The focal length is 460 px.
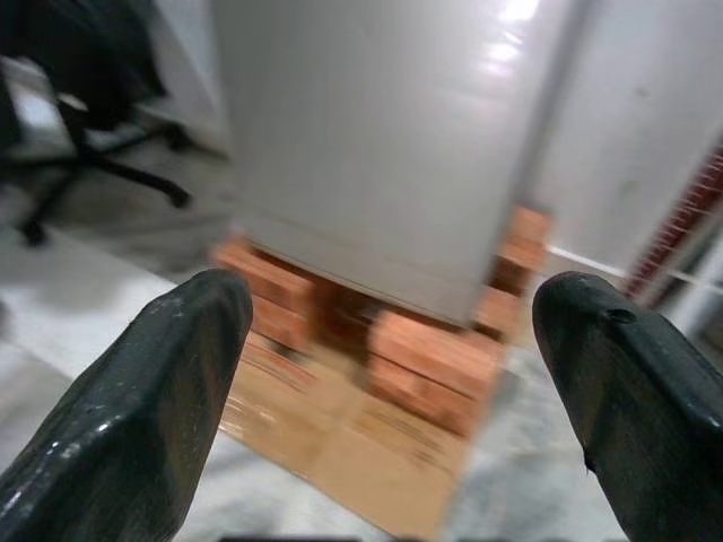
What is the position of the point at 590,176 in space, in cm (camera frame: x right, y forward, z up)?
(46.4, 94.8, 19.2)

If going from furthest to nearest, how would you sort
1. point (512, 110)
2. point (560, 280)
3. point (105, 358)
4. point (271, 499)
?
point (271, 499) → point (512, 110) → point (560, 280) → point (105, 358)

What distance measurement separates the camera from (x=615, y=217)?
38.40 inches

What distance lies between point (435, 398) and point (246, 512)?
36.2 cm

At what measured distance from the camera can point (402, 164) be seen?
58.7 centimetres

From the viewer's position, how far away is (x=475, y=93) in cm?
49.3

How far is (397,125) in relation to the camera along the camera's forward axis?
1.825ft

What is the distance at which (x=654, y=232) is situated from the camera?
0.953 m

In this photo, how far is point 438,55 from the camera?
48.2 centimetres

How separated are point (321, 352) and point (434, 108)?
1.907 ft

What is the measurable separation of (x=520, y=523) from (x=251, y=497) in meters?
0.444

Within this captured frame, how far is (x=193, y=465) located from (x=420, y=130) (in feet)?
1.703

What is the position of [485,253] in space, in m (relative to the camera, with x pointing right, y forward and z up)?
(0.165, 0.634, 0.023)

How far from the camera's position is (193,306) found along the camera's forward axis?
7.6cm

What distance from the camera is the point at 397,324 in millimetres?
777

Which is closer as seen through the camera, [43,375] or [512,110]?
[512,110]

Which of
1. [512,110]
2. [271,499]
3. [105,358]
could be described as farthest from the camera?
[271,499]

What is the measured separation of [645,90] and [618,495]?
967 millimetres

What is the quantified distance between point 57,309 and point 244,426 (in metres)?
0.534

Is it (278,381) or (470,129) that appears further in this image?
(278,381)

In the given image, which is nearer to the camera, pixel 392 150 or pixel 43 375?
pixel 392 150

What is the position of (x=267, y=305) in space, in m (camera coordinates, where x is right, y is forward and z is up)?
(-0.188, 0.889, -0.068)

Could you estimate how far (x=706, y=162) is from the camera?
2.769 ft
